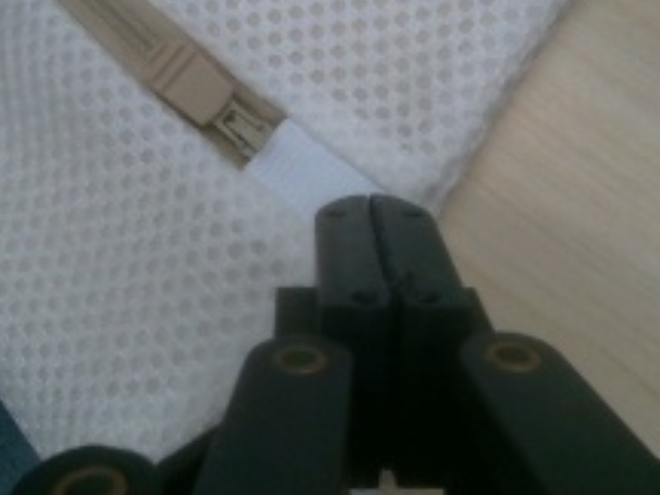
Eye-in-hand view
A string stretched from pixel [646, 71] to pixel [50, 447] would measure 12 cm.
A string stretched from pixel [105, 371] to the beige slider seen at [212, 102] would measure 5 cm.
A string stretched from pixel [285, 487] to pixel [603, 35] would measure 10 cm.
